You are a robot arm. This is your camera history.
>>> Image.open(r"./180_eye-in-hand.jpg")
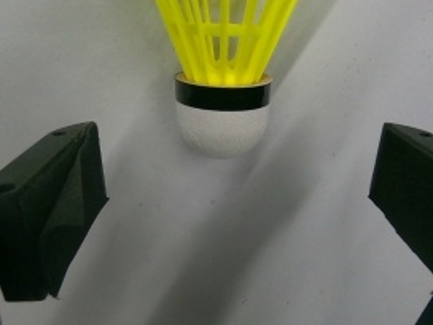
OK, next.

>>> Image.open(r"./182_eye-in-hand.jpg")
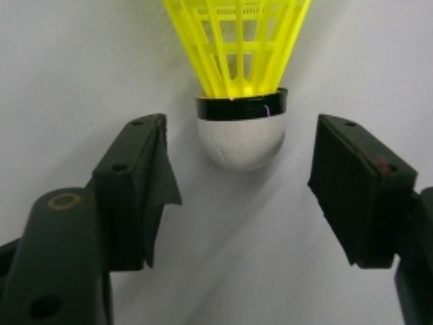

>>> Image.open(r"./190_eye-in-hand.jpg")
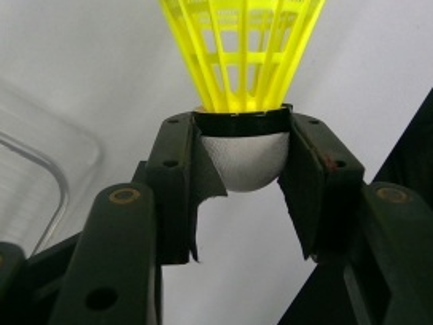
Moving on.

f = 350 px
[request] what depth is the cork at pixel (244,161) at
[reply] 0.095 metres.
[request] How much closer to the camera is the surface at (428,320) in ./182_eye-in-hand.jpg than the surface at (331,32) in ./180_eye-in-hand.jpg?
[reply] 0.056 metres.
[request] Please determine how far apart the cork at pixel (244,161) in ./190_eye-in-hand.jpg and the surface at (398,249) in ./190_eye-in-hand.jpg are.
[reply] 0.045 metres.
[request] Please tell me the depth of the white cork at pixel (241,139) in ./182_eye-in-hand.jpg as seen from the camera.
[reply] 0.097 metres.
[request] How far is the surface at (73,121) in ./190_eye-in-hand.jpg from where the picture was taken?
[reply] 0.164 metres.
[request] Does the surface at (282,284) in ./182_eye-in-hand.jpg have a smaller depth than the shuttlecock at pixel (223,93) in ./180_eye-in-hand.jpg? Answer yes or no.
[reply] No.
